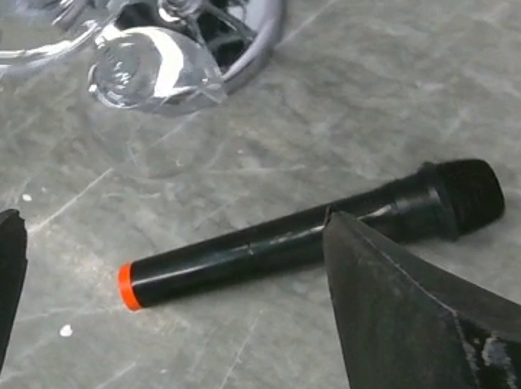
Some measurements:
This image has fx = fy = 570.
Input: Is the orange cap positioned less than 11 centimeters from the arm's fingertips? Answer yes or no.
Output: no
